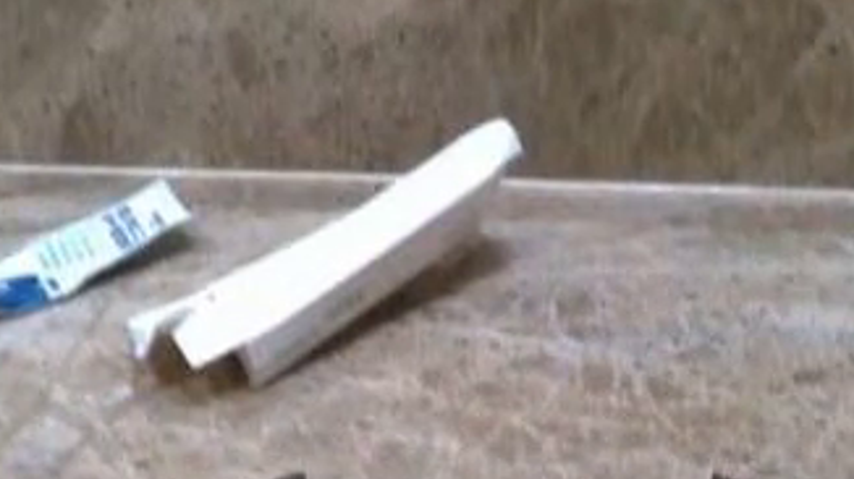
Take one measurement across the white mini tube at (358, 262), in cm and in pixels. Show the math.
Real size ≈ 14.8 cm
Edge pixels: (185, 359), (494, 187)
Apparent size = sqrt((494 - 185)^2 + (359 - 187)^2) = 354 px
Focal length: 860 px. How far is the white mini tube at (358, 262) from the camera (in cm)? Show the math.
Depth = focal length * real size / apparent size = 860 * 14.8 / 354 = 36.0 cm
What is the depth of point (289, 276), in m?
0.35
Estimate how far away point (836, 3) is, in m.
0.44
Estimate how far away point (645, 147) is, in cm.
48.3
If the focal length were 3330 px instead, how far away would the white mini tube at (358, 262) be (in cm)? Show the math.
Depth = focal length * real size / apparent size = 3330 * 14.8 / 354 = 139.2 cm
